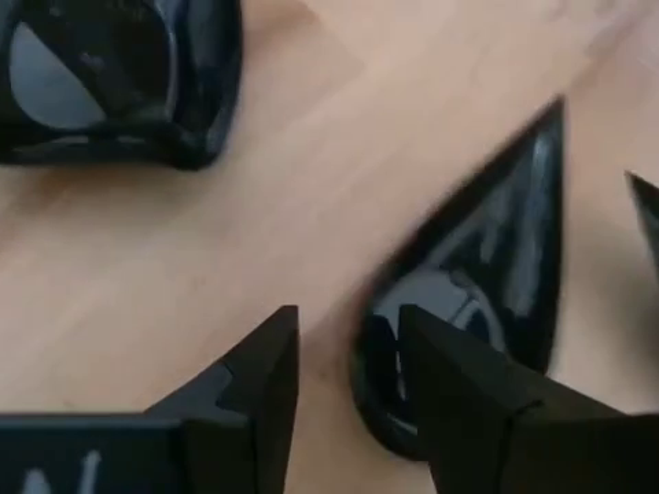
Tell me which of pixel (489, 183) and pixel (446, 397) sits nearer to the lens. Pixel (446, 397).
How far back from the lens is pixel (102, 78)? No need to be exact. 10 centimetres.
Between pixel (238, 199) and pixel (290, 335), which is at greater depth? Pixel (238, 199).
